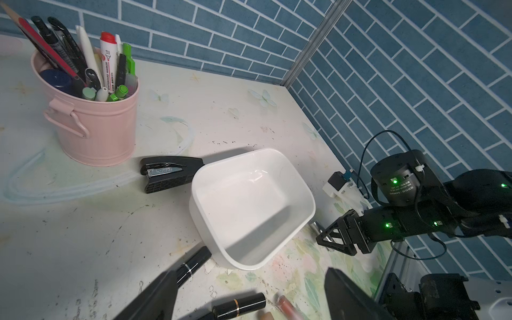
(1) Would the stapler sit on the right once the photo is rotated through 180 degrees?
Solution: yes
(2) If a marble started at the stapler and rolled straight toward the left edge of the photo, would it cross the photo's centre line?
Solution: no
